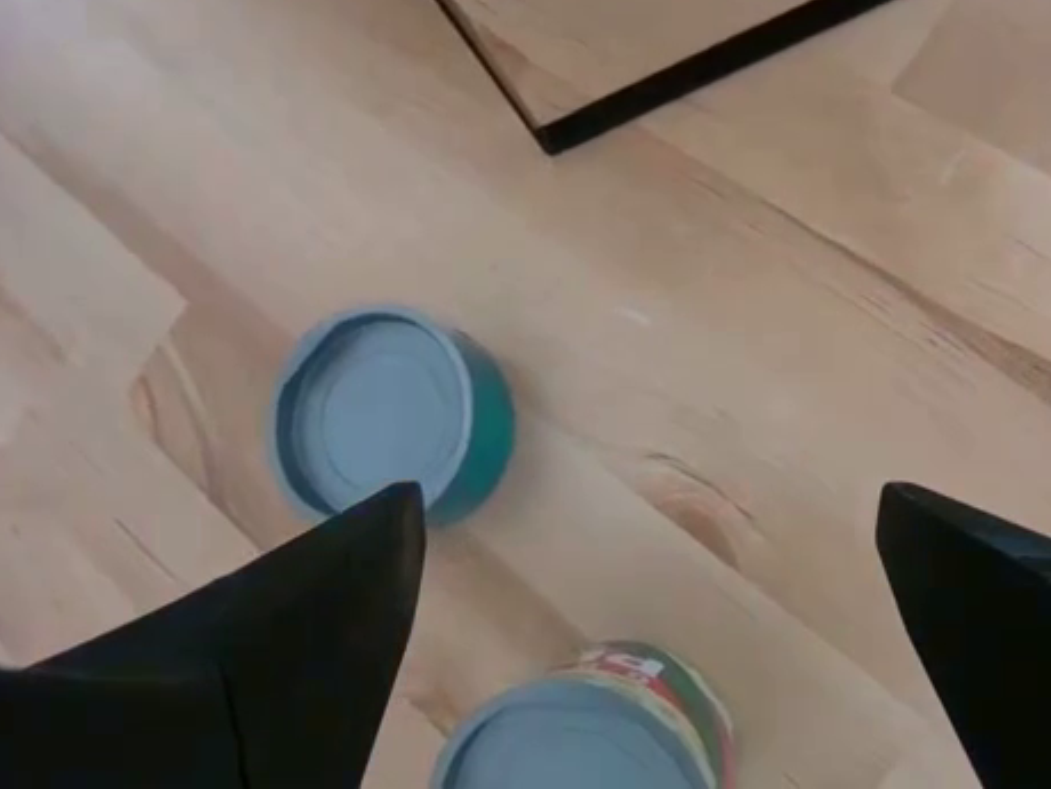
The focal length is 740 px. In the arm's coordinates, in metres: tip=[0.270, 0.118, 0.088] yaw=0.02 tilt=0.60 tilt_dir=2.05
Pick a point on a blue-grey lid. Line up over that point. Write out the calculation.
Blue-grey lid: pixel (560, 732)
Spot straight below the gripper: (740, 510)
Offset right in the image: about -0.034 m
Offset up in the image: about -0.047 m
Image right, in the arm's axes = (cos(yaw), sin(yaw)) = (cos(0.02), sin(0.02)) = (1.000, 0.020)
Image up, in the arm's axes = (-sin(yaw), cos(yaw)) = (-0.020, 1.000)
Move = offset right * image right + offset up * image up = -0.034 * (1.000, 0.020) + (-0.047) * (-0.020, 1.000) = (-0.033, -0.048) m
Target = tip + move = (0.270, 0.118) + (-0.033, -0.048) = (0.237, 0.070) m
Length of the move = sqrt((-0.033)^2 + (-0.048)^2) = 0.058 m
Lined up before moving (within 0.02 m)? 0.058 >= 0.02, so no
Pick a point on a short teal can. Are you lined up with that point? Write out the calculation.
Short teal can: pixel (394, 399)
Spot straight below the gripper: (740, 510)
Offset right in the image: about -0.092 m
Offset up in the image: about 0.032 m
Image right, in the arm's axes = (cos(yaw), sin(yaw)) = (cos(0.02), sin(0.02)) = (1.000, 0.020)
Image up, in the arm's axes = (-sin(yaw), cos(yaw)) = (-0.020, 1.000)
Move = offset right * image right + offset up * image up = -0.092 * (1.000, 0.020) + 0.032 * (-0.020, 1.000) = (-0.093, 0.030) m
Target = tip + move = (0.270, 0.118) + (-0.093, 0.030) = (0.177, 0.148) m
Length of the move = sqrt((-0.093)^2 + 0.030^2) = 0.098 m
Lined up (within 0.02 m)? 0.098 >= 0.02, so no
